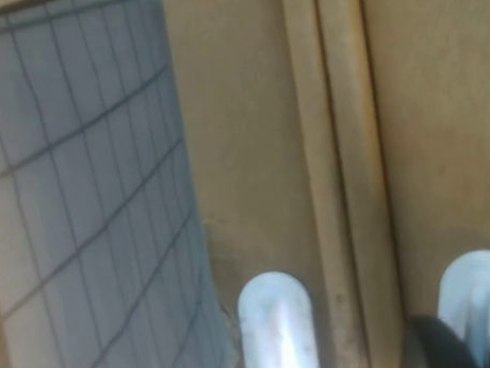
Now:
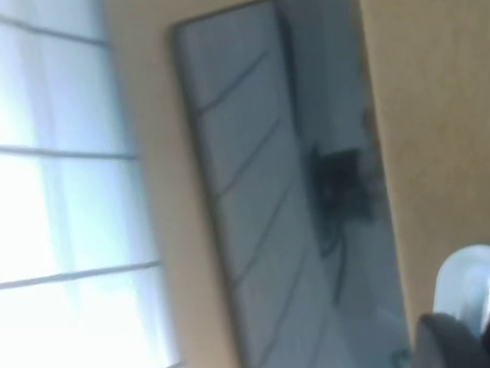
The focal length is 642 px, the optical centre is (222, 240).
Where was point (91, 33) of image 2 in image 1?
out of view
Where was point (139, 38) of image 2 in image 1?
out of view
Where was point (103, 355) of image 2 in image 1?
out of view
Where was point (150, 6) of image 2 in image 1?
out of view
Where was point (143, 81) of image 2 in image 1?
out of view
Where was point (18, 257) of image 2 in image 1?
out of view
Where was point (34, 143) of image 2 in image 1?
out of view
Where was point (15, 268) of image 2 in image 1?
out of view
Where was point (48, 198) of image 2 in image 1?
out of view
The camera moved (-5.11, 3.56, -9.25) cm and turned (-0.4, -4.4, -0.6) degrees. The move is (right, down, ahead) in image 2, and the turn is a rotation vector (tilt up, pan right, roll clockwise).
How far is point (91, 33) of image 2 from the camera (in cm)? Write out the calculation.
In image 1: out of view, so can't triangulate
Depth by eye: about 29.2 cm
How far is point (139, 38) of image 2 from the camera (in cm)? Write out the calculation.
In image 1: out of view, so can't triangulate
Depth by eye: about 27.6 cm
